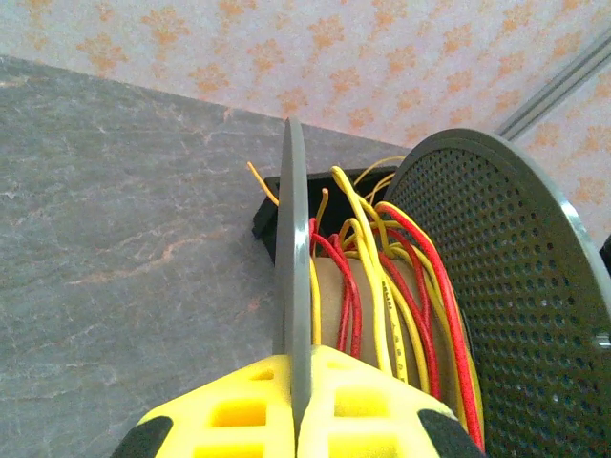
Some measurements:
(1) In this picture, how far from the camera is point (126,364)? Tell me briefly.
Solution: Along the camera's viewing axis, point (126,364) is 342 mm out.
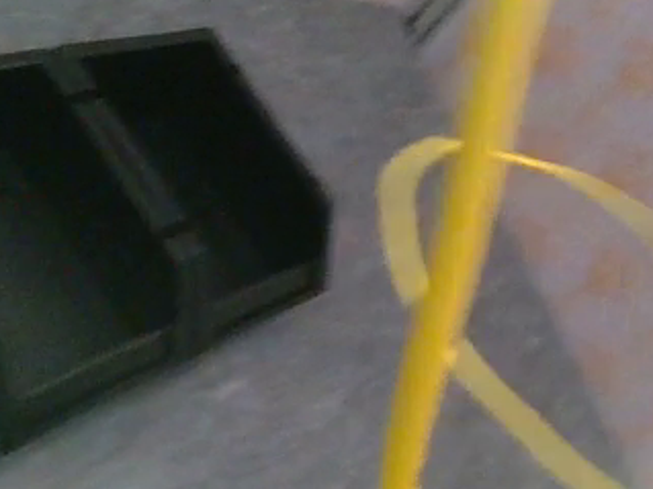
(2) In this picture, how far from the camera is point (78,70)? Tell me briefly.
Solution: Along the camera's viewing axis, point (78,70) is 453 mm out.
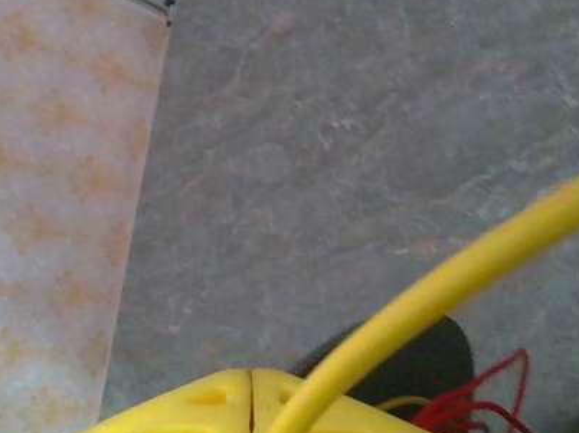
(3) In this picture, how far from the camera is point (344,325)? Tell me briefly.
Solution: Along the camera's viewing axis, point (344,325) is 429 mm out.
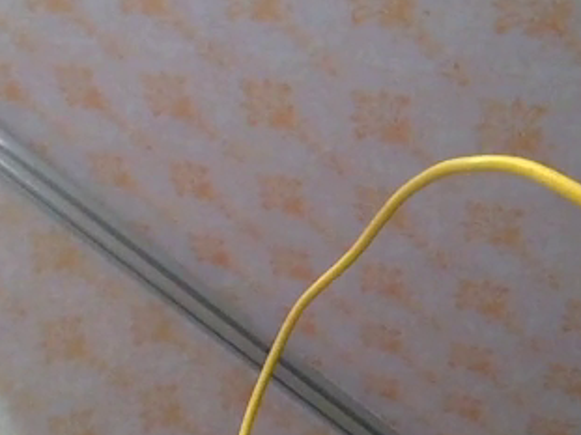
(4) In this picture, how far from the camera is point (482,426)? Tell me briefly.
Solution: Along the camera's viewing axis, point (482,426) is 770 mm out.
